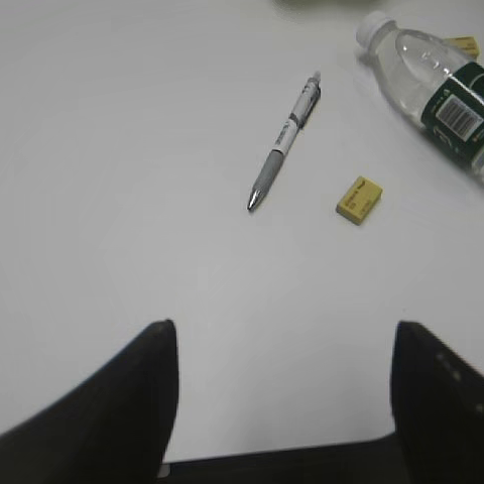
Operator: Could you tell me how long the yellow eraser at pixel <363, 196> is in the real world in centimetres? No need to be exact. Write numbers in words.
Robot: four centimetres
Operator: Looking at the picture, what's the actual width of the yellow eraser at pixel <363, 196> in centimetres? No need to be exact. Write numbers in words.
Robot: two centimetres
